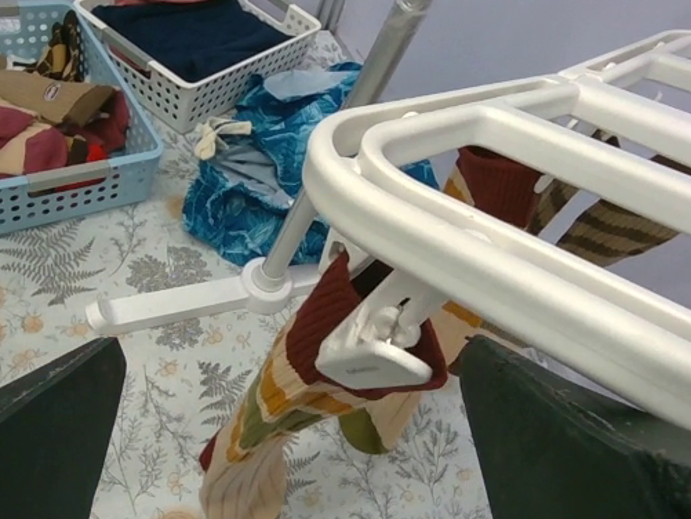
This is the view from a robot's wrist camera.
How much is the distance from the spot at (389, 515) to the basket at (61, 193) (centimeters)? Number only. 44.7
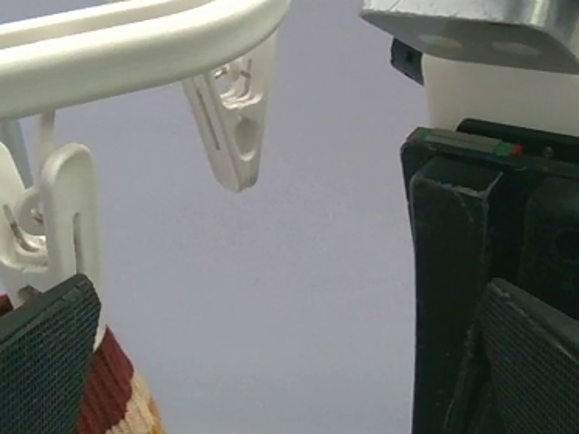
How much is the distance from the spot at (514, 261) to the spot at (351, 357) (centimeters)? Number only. 45.7
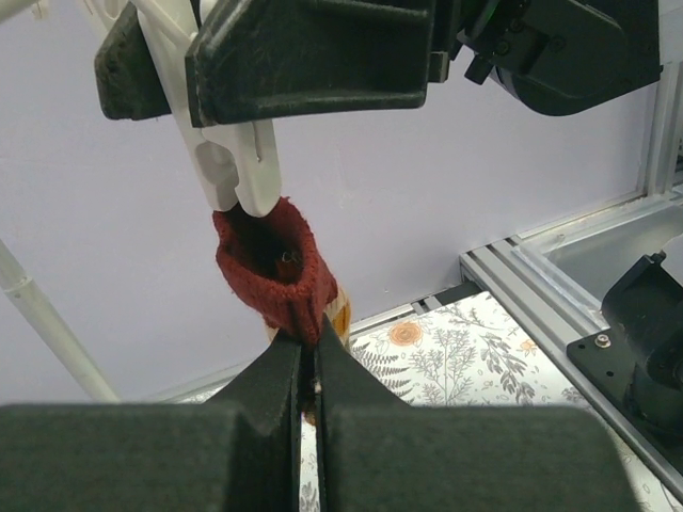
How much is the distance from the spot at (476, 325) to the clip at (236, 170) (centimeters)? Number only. 50.8
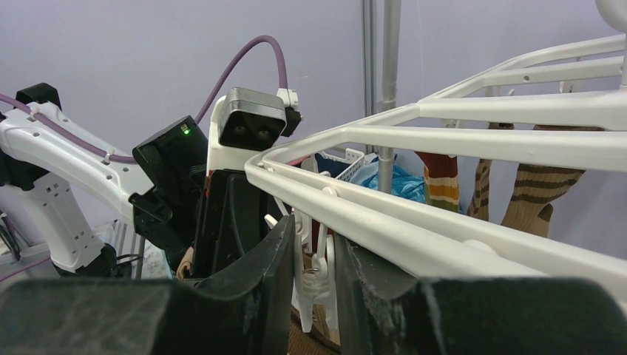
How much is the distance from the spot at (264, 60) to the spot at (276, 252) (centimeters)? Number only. 81.1
